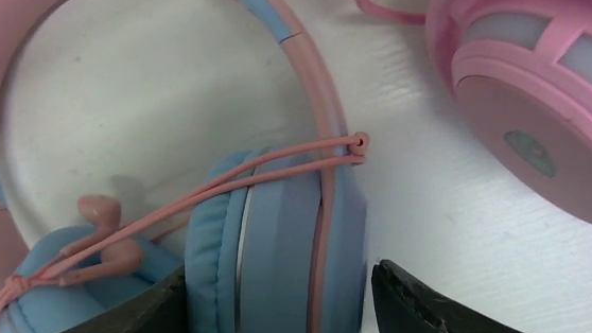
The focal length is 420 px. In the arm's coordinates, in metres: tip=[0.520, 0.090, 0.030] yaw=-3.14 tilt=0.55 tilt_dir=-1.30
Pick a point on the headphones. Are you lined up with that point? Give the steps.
Headphones: at (275, 260)
Going straight down, the gripper lands at: (285, 271)
Offset right in the picture ≈ 0.003 m
Offset up in the picture ≈ 0.019 m
Picture right, in the arm's axes = (cos(yaw), sin(yaw)) = (cos(-3.14), sin(-3.14)) = (-1.000, -0.002)
Picture up, in the arm's axes = (-sin(yaw), cos(yaw)) = (0.002, -1.000)
Move = offset right · picture right + offset up · picture up = 0.003 · (-1.000, -0.002) + 0.019 · (0.002, -1.000) = (-0.003, -0.019) m
Goal = tip + move = (0.520, 0.090) + (-0.003, -0.019) = (0.517, 0.071) m
Length of the move = √((-0.003)² + (-0.019)²) = 0.019 m
Lined up (within 0.02 m)? 0.019 < 0.02, so yes
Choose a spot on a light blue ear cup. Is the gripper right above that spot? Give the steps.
Light blue ear cup: at (47, 311)
Going straight down, the gripper lands at: (285, 271)
Offset right in the picture ≈ -0.075 m
Offset up in the picture ≈ -0.007 m
Picture right, in the arm's axes = (cos(yaw), sin(yaw)) = (cos(-3.14), sin(-3.14)) = (-1.000, -0.002)
Picture up, in the arm's axes = (-sin(yaw), cos(yaw)) = (0.002, -1.000)
Move = offset right · picture right + offset up · picture up = -0.075 · (-1.000, -0.002) + (-0.007) · (0.002, -1.000) = (0.075, 0.007) m
Goal = tip + move = (0.520, 0.090) + (0.075, 0.007) = (0.595, 0.097) m
Length of the move = √(0.075² + 0.007²) = 0.075 m
Lined up (within 0.02 m)? 0.075 ≥ 0.02, so no
